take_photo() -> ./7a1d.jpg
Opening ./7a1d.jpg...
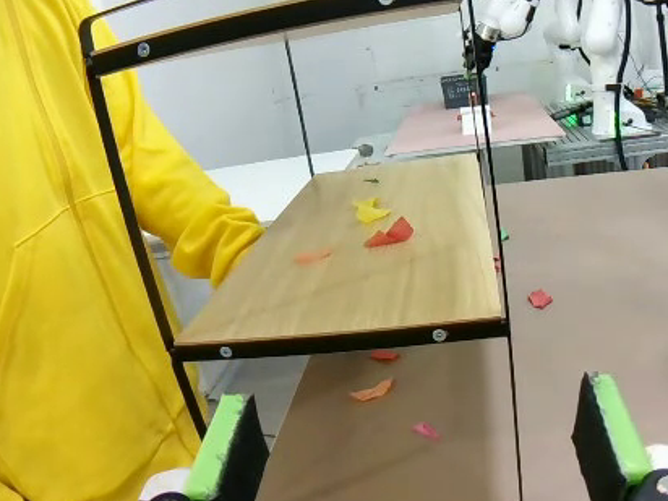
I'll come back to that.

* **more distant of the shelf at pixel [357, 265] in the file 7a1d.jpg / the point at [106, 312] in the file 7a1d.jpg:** The point at [106, 312] in the file 7a1d.jpg
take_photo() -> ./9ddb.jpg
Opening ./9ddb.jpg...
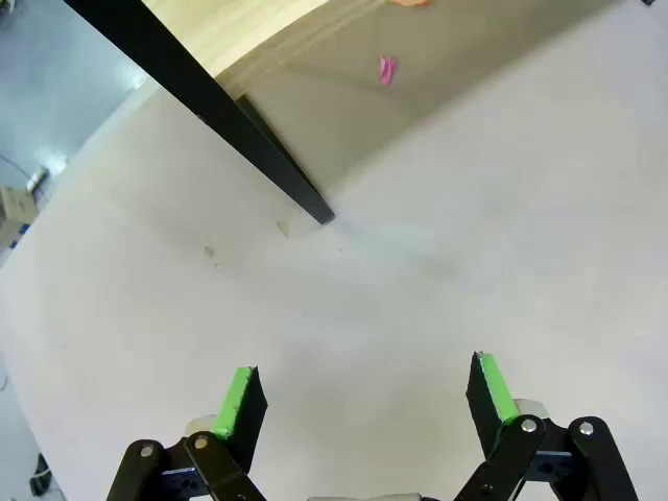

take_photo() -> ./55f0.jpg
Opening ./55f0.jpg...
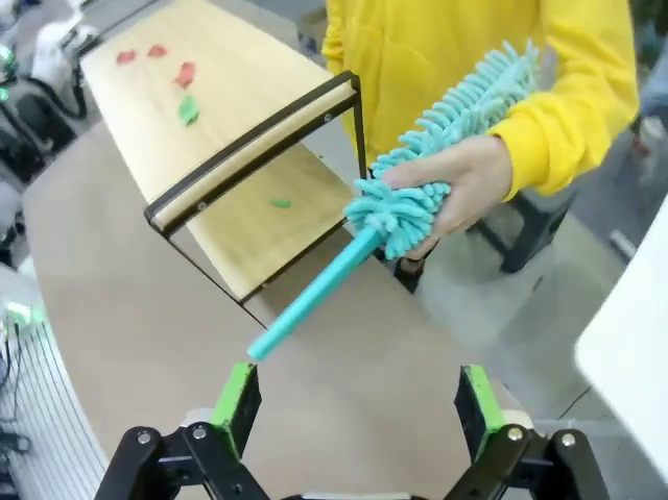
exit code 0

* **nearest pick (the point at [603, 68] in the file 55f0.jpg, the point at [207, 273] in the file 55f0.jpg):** The point at [603, 68] in the file 55f0.jpg
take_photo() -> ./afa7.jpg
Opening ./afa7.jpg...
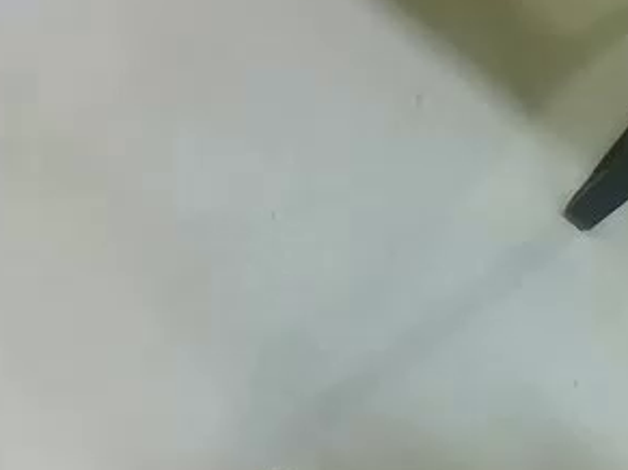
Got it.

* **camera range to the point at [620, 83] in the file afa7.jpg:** 26.8 cm
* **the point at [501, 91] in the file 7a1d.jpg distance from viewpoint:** 329.2 cm
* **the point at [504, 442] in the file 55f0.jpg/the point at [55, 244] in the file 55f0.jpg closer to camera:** The point at [504, 442] in the file 55f0.jpg
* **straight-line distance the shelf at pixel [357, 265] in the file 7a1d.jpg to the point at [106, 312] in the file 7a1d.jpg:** 29.8 cm
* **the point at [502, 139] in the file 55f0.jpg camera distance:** 26.9 cm
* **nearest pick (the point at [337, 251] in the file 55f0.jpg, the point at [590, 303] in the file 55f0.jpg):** The point at [337, 251] in the file 55f0.jpg
